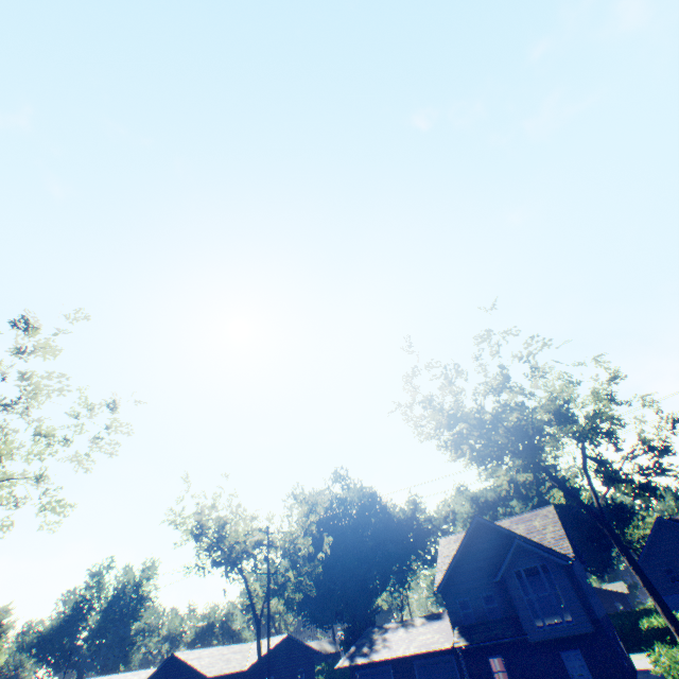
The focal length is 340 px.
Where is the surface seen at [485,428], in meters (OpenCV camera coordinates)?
(8.83, 5.36, 20.55)

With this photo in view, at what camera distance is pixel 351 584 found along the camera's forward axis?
170ft

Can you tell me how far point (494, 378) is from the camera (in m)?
21.2

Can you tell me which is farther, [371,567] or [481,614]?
[371,567]

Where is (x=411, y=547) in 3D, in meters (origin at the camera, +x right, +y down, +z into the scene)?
(12.29, 35.79, 58.28)

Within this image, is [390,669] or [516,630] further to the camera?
[390,669]

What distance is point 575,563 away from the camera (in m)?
27.5

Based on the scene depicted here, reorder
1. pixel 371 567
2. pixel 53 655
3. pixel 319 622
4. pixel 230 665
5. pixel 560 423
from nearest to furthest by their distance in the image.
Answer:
pixel 560 423 → pixel 230 665 → pixel 319 622 → pixel 371 567 → pixel 53 655

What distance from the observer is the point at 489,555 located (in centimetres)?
2753

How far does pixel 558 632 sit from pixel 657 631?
7127 mm

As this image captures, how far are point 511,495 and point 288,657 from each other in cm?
4461

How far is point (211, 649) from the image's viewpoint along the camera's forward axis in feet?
118

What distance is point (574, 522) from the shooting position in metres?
50.7

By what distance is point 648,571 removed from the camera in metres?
42.8

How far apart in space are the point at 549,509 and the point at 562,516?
29909mm

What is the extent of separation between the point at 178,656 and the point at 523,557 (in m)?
33.8

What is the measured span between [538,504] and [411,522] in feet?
74.0

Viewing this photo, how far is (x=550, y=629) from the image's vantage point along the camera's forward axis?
22.7 m

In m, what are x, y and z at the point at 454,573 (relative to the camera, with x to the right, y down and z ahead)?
(9.59, 19.50, 28.30)

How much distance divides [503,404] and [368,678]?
26.4 meters

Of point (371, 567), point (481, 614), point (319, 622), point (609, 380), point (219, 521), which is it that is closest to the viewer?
point (609, 380)

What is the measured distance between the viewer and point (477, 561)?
1093 inches

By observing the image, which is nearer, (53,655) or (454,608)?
(454,608)
